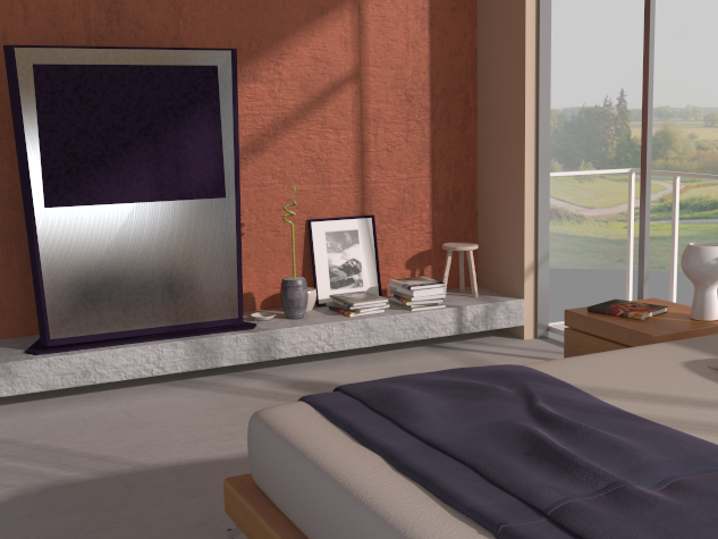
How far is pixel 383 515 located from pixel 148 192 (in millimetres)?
3464

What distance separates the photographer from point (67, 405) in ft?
17.7

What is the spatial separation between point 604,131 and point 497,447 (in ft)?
68.0

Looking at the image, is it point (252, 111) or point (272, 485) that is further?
point (252, 111)

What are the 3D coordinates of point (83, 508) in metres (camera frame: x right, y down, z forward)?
(-1.07, 0.93, 4.00)

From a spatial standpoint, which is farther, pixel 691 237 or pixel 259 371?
pixel 691 237

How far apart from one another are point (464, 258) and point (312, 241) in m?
1.16

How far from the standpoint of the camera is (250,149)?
619 cm

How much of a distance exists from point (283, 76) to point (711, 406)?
150 inches

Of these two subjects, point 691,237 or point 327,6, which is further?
point 691,237

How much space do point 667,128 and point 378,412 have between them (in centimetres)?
2047

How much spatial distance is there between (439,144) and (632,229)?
145cm

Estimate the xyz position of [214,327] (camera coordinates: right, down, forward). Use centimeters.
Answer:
(-82, 33, 580)

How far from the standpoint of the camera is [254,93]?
20.2ft

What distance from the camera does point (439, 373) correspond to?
356 cm

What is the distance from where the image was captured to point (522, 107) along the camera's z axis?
6.33 m

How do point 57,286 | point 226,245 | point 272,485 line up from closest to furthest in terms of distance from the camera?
1. point 272,485
2. point 57,286
3. point 226,245

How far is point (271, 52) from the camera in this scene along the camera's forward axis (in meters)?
6.16

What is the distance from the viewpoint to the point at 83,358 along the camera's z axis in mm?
5370

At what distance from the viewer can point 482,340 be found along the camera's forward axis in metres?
6.54

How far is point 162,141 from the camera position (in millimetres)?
5541

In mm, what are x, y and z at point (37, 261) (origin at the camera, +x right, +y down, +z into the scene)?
(-1657, -41, 5334)

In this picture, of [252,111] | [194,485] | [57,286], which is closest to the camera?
[194,485]
